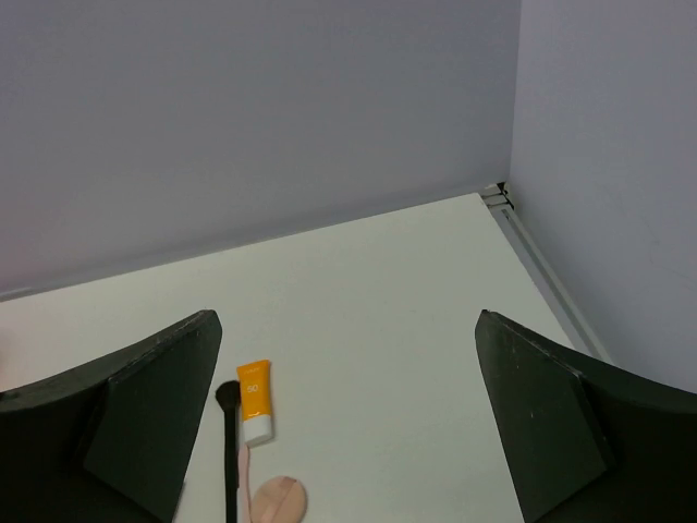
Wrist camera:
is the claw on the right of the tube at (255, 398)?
Yes.
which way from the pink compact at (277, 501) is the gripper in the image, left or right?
Right.
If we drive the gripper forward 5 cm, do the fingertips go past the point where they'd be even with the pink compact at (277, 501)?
Yes.
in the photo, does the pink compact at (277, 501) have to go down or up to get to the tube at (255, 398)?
Up.
